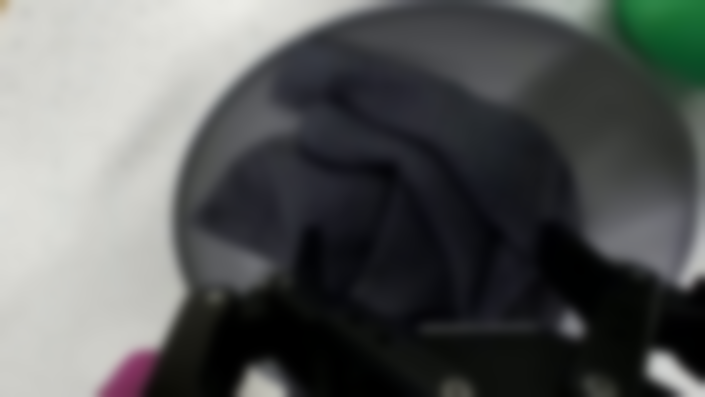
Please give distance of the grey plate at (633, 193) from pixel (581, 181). 1.0 in.
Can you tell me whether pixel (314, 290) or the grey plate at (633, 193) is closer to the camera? Pixel (314, 290).
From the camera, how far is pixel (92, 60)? 7.2 in.
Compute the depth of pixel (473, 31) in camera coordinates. 6.6 in.
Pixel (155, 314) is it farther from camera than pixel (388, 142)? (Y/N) Y.
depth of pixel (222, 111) 7.1 in.
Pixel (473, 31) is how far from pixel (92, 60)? 6.7 in.
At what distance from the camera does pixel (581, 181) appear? 7.8 in.
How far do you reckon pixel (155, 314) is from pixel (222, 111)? 6.3 in.
